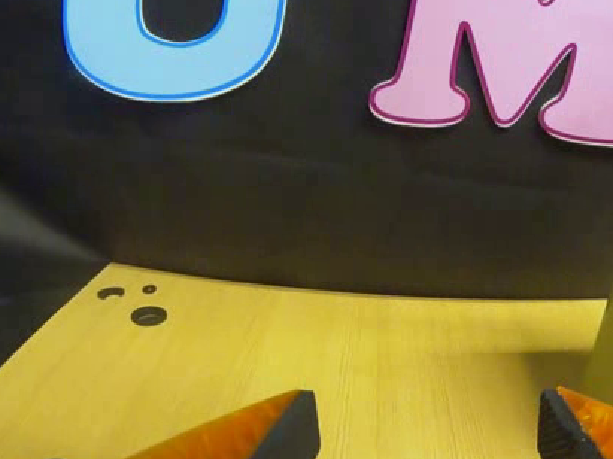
**Has the spot at (106, 443) got more than 100 cm of space between it and the camera?**
no

**Say the depth of the spot at (158, 55). Use cm. Just the number.**
49.7

**100 cm: is the spot at (127, 270) farther than that from the camera?**
no

